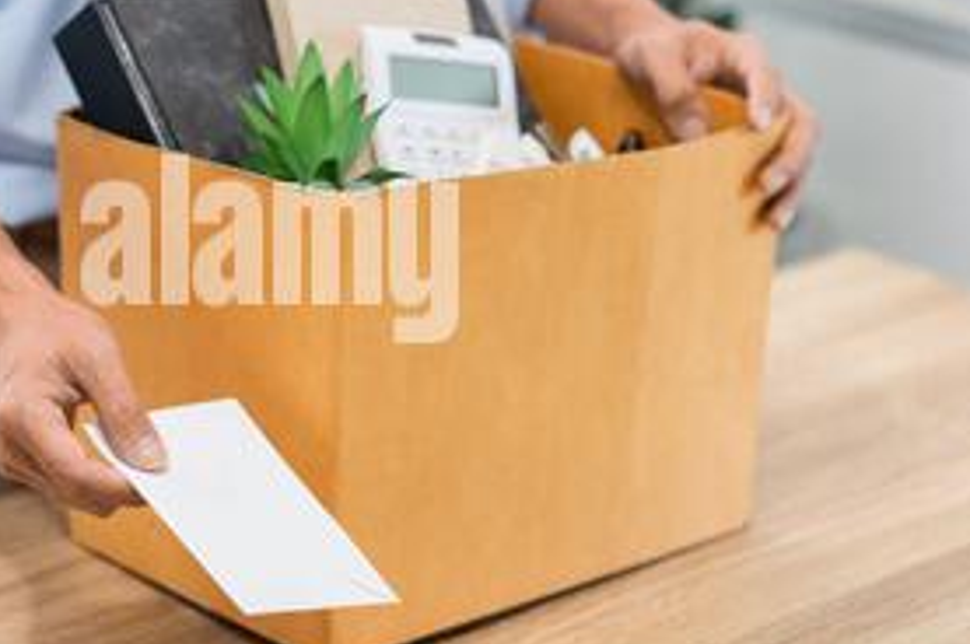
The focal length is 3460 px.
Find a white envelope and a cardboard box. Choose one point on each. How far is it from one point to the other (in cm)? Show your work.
White envelope: at (250, 516), depth ≈ 197.0 cm
Cardboard box: at (481, 407), depth ≈ 205.5 cm
Offset in the image plane ≈ 14.9 cm
Depth offset = 205.5 - 197.0 = 8.5 cm
Total distance = √(offset in the image plane² + depth offset²) = √(14.9² + 8.5²) = 17.2 cm
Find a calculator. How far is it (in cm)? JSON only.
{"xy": [439, 99], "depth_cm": 217.7}
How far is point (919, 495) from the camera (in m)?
2.312
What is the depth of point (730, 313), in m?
2.189
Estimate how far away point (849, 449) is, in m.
2.383
